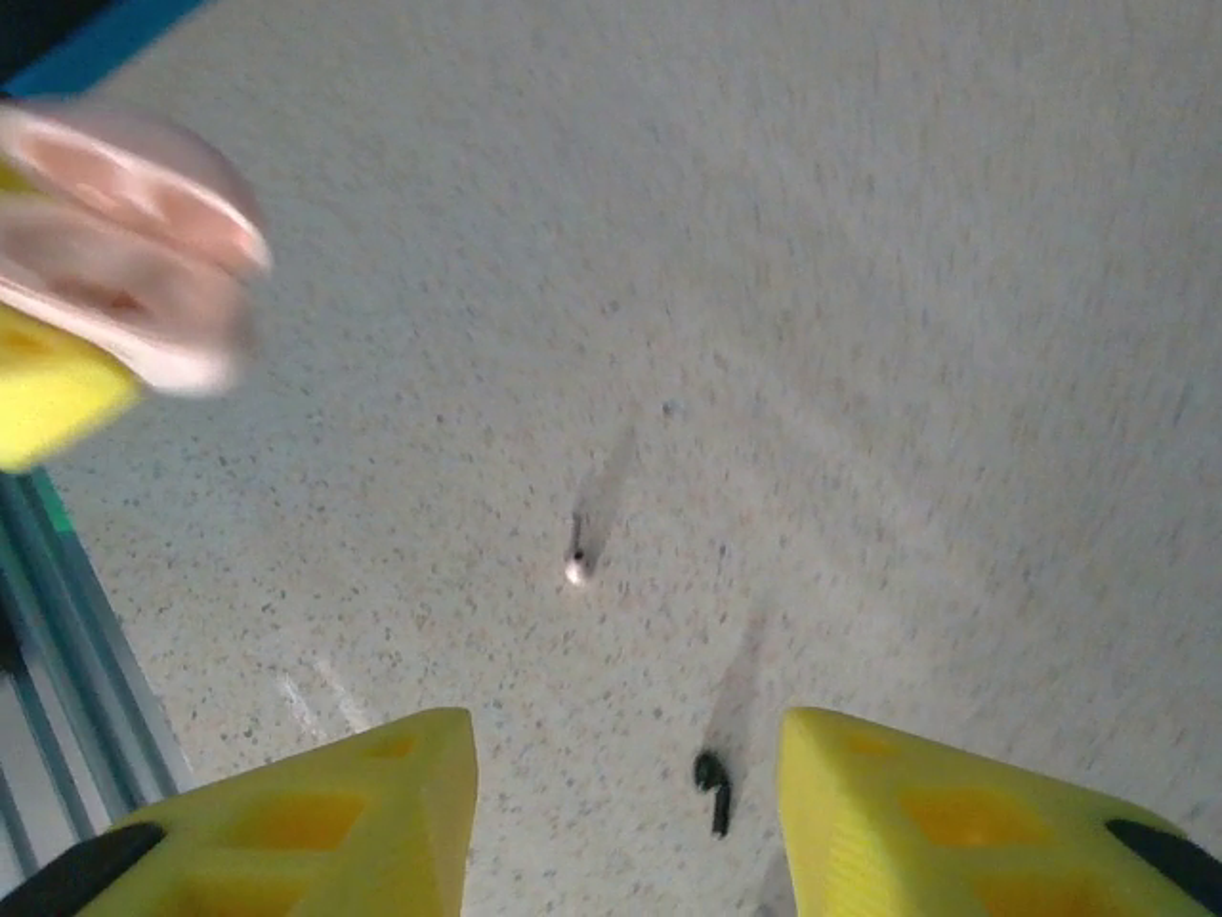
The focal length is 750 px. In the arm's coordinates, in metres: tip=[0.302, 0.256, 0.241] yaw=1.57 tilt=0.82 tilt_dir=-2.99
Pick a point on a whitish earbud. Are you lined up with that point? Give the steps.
Whitish earbud: pixel (577, 564)
Where the gripper would land, going straight down: (716, 739)
Offset right in the image ≈ -0.058 m
Offset up in the image ≈ 0.075 m
Image right, in the arm's axes = (cos(yaw), sin(yaw)) = (cos(1.57), sin(1.57)) = (0.001, 1.000)
Image up, in the arm's axes = (-sin(yaw), cos(yaw)) = (-1.000, 0.001)
Move = offset right * image right + offset up * image up = -0.058 * (0.001, 1.000) + 0.075 * (-1.000, 0.001) = (-0.075, -0.058) m
New position = tip + move = (0.302, 0.256) + (-0.075, -0.058) = (0.227, 0.198) m
Length of the move = sqrt((-0.075)^2 + (-0.058)^2) = 0.095 m
Lined up (within 0.02 m)? 0.095 >= 0.02, so no
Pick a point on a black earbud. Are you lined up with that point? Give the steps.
Black earbud: pixel (713, 780)
Where the gripper would land, going straight down: (716, 739)
Offset right in the image ≈ -0.003 m
Offset up in the image ≈ -0.016 m
Image right, in the arm's axes = (cos(yaw), sin(yaw)) = (cos(1.57), sin(1.57)) = (0.001, 1.000)
Image up, in the arm's axes = (-sin(yaw), cos(yaw)) = (-1.000, 0.001)
Move = offset right * image right + offset up * image up = -0.003 * (0.001, 1.000) + (-0.016) * (-1.000, 0.001) = (0.016, -0.003) m
New position = tip + move = (0.302, 0.256) + (0.016, -0.003) = (0.318, 0.253) m
Length of the move = sqrt(0.016^2 + (-0.003)^2) = 0.016 m
Lined up (within 0.02 m)? 0.016 < 0.02, so yes
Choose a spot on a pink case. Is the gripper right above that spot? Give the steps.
Pink case: pixel (132, 249)
Where the gripper would land, going straight down: (716, 739)
Offset right in the image ≈ -0.093 m
Offset up in the image ≈ 0.088 m
Image right, in the arm's axes = (cos(yaw), sin(yaw)) = (cos(1.57), sin(1.57)) = (0.001, 1.000)
Image up, in the arm's axes = (-sin(yaw), cos(yaw)) = (-1.000, 0.001)
Move = offset right * image right + offset up * image up = -0.093 * (0.001, 1.000) + 0.088 * (-1.000, 0.001) = (-0.088, -0.093) m
New position = tip + move = (0.302, 0.256) + (-0.088, -0.093) = (0.214, 0.163) m
Length of the move = sqrt((-0.088)^2 + (-0.093)^2) = 0.128 m
Lined up (within 0.02 m)? 0.128 >= 0.02, so no
